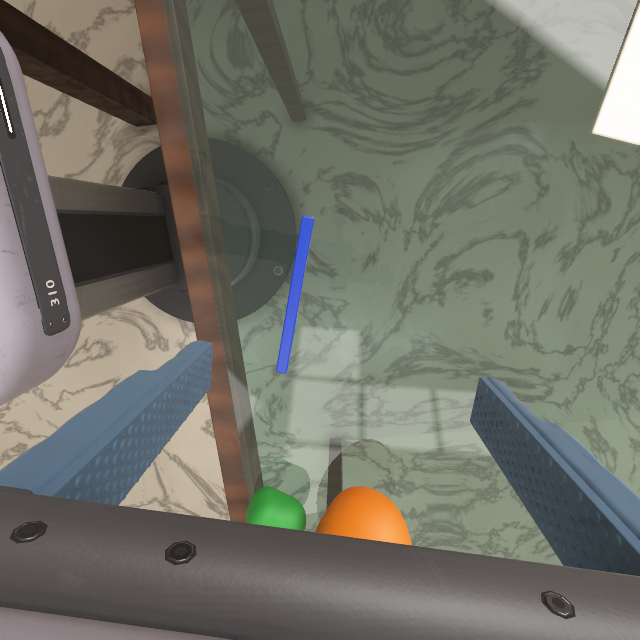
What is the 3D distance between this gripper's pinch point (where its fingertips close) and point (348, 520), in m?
0.227

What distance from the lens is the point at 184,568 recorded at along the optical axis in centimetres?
6.2

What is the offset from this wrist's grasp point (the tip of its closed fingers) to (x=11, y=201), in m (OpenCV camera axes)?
(-0.200, -0.103, 0.052)

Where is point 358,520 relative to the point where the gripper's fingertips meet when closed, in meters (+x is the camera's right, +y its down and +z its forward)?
(0.023, 0.147, 0.165)

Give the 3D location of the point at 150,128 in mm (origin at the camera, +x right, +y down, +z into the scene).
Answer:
(-438, -495, 1083)

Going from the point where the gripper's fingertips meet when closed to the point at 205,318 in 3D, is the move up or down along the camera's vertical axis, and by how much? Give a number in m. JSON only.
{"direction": "up", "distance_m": 0.032}

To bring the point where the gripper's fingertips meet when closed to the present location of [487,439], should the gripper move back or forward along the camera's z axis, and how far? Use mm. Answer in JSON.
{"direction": "back", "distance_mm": 24}

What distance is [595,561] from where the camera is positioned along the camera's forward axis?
106 mm

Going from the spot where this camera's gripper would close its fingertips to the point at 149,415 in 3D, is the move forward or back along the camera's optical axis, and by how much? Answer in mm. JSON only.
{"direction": "back", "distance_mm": 70}

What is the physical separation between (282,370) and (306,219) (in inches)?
5.64

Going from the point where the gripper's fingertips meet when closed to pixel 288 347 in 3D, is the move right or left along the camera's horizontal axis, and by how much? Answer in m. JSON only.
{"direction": "left", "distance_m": 0.041}

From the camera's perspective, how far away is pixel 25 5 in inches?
40.56

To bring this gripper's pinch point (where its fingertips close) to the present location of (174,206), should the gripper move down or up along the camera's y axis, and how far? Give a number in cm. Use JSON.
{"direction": "up", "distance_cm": 13.9}

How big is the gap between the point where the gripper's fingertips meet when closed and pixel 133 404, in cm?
10.2

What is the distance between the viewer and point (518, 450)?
15.4cm

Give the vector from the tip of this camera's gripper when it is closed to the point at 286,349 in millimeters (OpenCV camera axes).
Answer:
(-43, -3, 192)

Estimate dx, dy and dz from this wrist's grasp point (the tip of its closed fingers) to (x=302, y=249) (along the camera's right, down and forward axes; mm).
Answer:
(-27, -94, 170)

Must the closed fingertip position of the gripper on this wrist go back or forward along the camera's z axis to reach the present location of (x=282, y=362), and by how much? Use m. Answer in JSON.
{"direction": "forward", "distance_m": 0.195}
